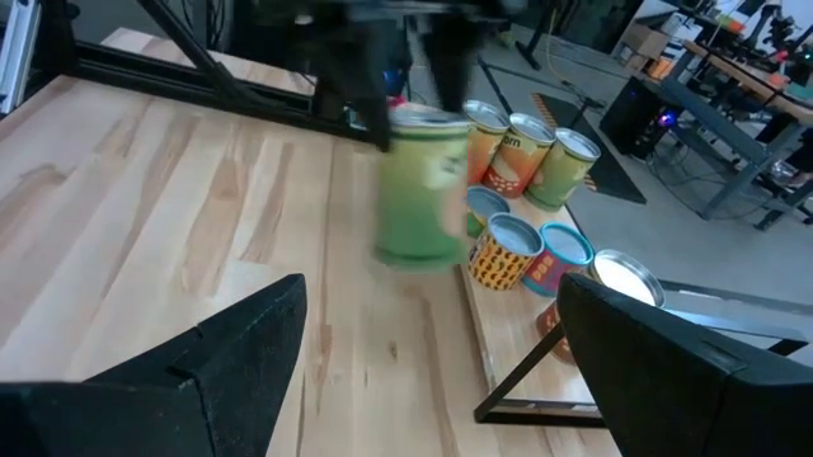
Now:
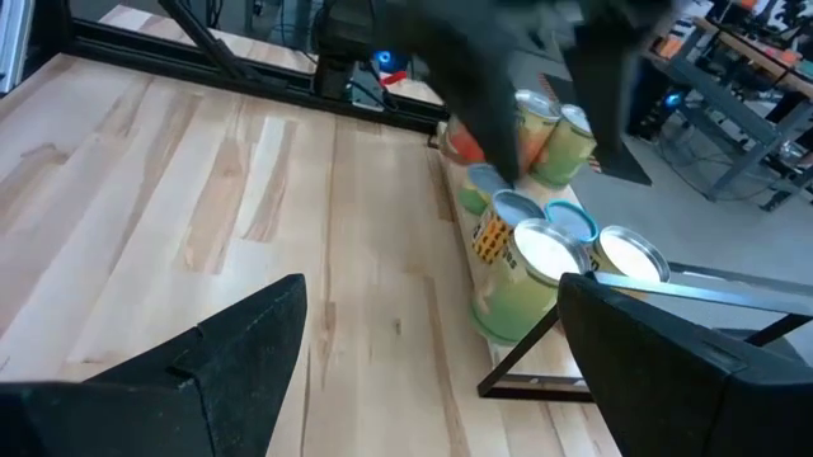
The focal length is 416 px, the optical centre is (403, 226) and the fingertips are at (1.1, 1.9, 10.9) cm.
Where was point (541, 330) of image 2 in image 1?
[541, 351]
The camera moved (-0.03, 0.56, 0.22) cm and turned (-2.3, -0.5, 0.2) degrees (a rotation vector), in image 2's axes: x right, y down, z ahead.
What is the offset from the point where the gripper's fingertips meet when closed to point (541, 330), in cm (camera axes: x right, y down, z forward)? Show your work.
Same point in image 1: (541, 351)
Lens distortion: small
With the camera's turn undone = (541, 351) rotated by (2.3, 0.5, -0.2) degrees = (544, 333)
Disparity in x = 544 − 541 = 3 px, too small to triangulate
Depth by eye ≈ 30.6 cm
Right of the camera ≈ 10.3 cm
Down from the camera ≈ 7.8 cm
From the fingertips = (right, down, depth) − fingertips = (10.3, 7.8, 30.6) − (1.1, 1.9, 10.9) = (9.2, 5.9, 19.7) cm
Would the fingertips close on that exact spot? no
